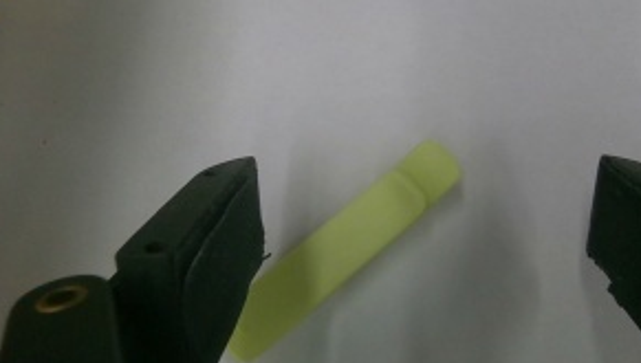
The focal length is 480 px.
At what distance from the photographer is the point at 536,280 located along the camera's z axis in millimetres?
113

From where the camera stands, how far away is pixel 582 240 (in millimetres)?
114

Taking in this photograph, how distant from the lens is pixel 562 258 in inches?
4.45

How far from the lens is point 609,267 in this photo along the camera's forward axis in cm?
8.5

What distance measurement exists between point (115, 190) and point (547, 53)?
122 millimetres

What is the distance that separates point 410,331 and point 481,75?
7.0 centimetres

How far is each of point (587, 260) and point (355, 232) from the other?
0.190ft

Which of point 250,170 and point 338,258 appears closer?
point 250,170

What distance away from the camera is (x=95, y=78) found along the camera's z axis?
0.451ft

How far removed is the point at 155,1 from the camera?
142mm

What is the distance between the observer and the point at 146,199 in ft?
0.419

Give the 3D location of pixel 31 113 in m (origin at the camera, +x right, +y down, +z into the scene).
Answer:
(-0.076, -0.019, 0.137)

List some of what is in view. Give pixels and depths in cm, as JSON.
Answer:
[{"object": "small yellow-green bar", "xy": [346, 249], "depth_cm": 11.3}]

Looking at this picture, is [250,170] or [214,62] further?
[214,62]

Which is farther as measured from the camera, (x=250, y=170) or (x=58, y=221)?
(x=58, y=221)

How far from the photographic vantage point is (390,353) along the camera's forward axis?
112 millimetres

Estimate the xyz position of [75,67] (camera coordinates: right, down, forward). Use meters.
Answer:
(-0.067, -0.032, 0.139)

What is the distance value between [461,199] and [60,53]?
117 mm
